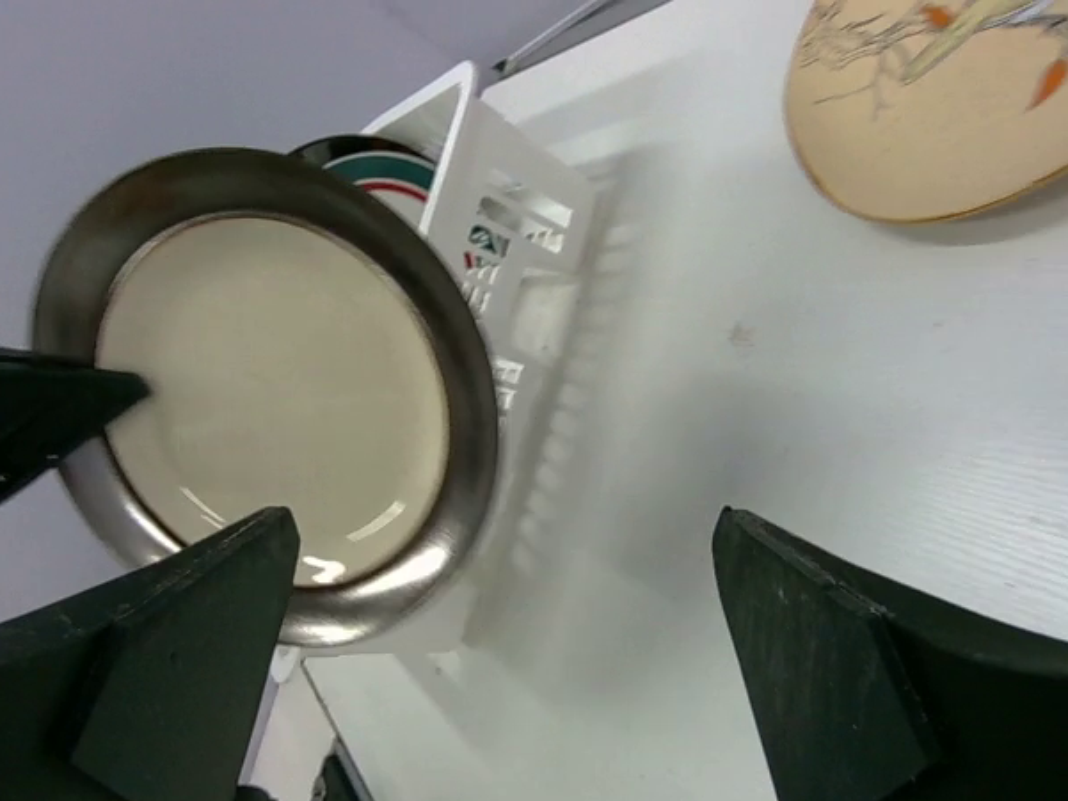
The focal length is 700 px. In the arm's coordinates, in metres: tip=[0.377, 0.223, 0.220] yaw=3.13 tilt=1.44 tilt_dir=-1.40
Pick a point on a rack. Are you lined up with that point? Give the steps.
Rack: at (514, 231)
Going straight down, the gripper lands at: (981, 637)
Gap right in the image ≈ -0.188 m
Gap up in the image ≈ 0.305 m
Image right, in the arm's axes = (cos(yaw), sin(yaw)) = (cos(3.13), sin(3.13)) = (-1.000, 0.012)
Image up, in the arm's axes = (-sin(yaw), cos(yaw)) = (-0.012, -1.000)
Move = gap right × image right + gap up × image up = -0.188 × (-1.000, 0.012) + 0.305 × (-0.012, -1.000) = (0.184, -0.307) m
Goal = tip + move = (0.377, 0.223) + (0.184, -0.307) = (0.561, -0.084) m
Length of the move = √(0.184² + (-0.307)²) = 0.358 m
Lined up (within 0.02 m)? 0.358 ≥ 0.02, so no
